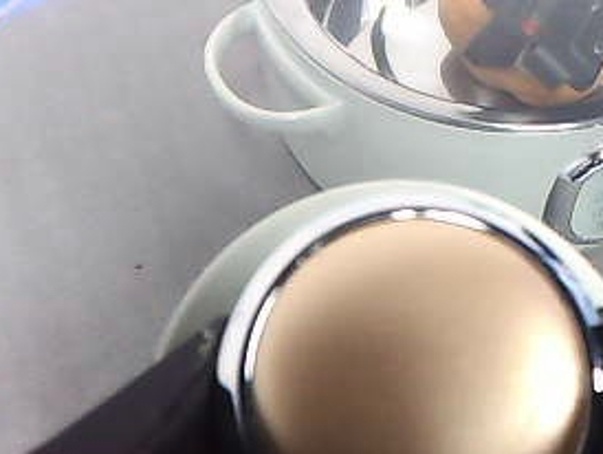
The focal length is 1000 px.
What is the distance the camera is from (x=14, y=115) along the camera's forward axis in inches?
21.69

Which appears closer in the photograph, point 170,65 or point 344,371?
point 344,371

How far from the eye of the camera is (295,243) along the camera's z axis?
4.66 inches

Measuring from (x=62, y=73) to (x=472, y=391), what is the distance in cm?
48.4

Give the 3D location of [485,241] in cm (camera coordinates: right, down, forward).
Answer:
(2.1, 0.2, 11.6)

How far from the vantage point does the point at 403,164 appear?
1.156 ft

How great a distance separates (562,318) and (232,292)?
0.137ft

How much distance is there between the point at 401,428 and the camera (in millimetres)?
110

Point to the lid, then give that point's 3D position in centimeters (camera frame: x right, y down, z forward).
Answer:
(135, 76), at (-8.8, -8.1, 54.3)

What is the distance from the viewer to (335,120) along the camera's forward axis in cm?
36.4

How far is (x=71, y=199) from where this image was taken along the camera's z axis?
52.1cm

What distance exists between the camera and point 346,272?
0.378 feet

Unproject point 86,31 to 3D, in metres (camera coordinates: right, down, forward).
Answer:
(-0.115, -0.106, 0.551)

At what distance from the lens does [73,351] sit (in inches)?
19.12

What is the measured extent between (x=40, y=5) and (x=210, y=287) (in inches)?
3.15

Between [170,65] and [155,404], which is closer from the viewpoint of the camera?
[155,404]
